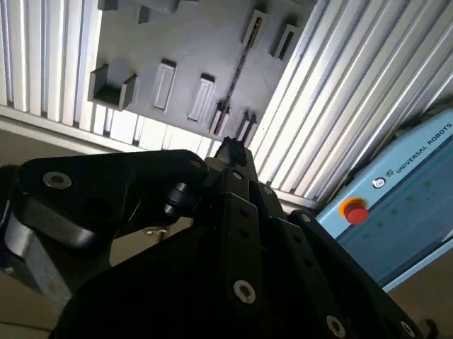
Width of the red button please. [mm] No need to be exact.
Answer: 30 millimetres
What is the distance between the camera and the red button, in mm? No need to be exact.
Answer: 369 millimetres
